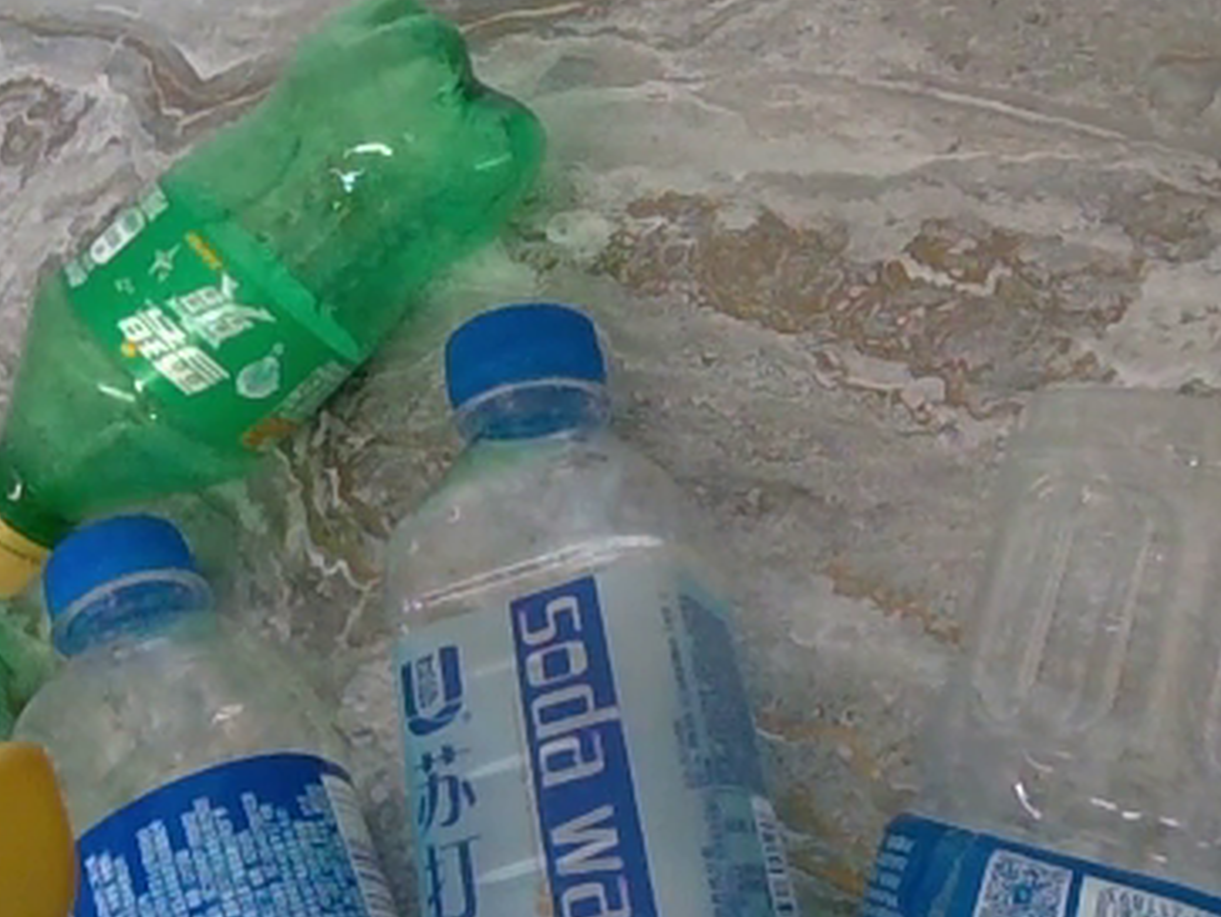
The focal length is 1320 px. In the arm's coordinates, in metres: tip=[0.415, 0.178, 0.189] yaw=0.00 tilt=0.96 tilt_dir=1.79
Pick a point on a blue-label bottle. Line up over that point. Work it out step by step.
Blue-label bottle: pixel (1138, 743)
Where the gripper would land: (944, 896)
Offset right in the picture ≈ 0.029 m
Offset up in the picture ≈ 0.019 m
Picture right, in the arm's axes = (cos(yaw), sin(yaw)) = (cos(0.00), sin(0.00)) = (1.000, 0.000)
Picture up, in the arm's axes = (-sin(yaw), cos(yaw)) = (0.000, 1.000)
Move = offset right × picture right + offset up × picture up = 0.029 × (1.000, 0.000) + 0.019 × (0.000, 1.000) = (0.029, 0.019) m
Goal = tip + move = (0.415, 0.178) + (0.029, 0.019) = (0.444, 0.197) m
Length of the move = √(0.029² + 0.019²) = 0.035 m
Lined up before moving (within 0.02 m)? 0.035 ≥ 0.02, so no
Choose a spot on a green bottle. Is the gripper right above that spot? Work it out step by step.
Green bottle: pixel (264, 284)
Where the gripper would land: (944, 896)
Offset right in the picture ≈ -0.130 m
Offset up in the picture ≈ 0.121 m
Picture right, in the arm's axes = (cos(yaw), sin(yaw)) = (cos(0.00), sin(0.00)) = (1.000, 0.000)
Picture up, in the arm's axes = (-sin(yaw), cos(yaw)) = (0.000, 1.000)
Move = offset right × picture right + offset up × picture up = -0.130 × (1.000, 0.000) + 0.121 × (0.000, 1.000) = (-0.130, 0.121) m
Goal = tip + move = (0.415, 0.178) + (-0.130, 0.121) = (0.285, 0.299) m
Length of the move = √((-0.130)² + 0.121²) = 0.178 m
Lined up (within 0.02 m)? 0.178 ≥ 0.02, so no
